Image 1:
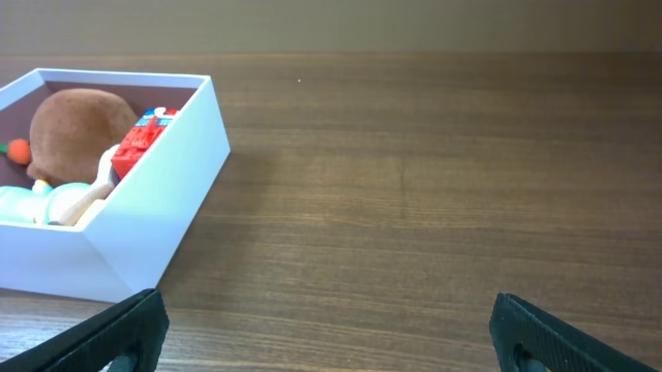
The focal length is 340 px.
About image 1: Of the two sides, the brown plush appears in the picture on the left.
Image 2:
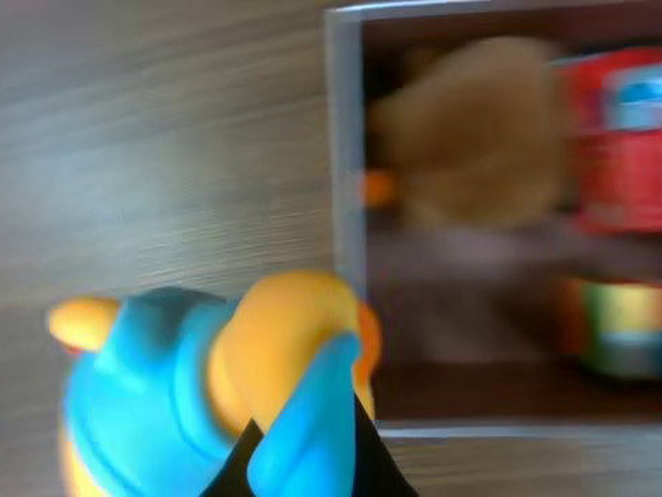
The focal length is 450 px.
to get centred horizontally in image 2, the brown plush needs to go left.
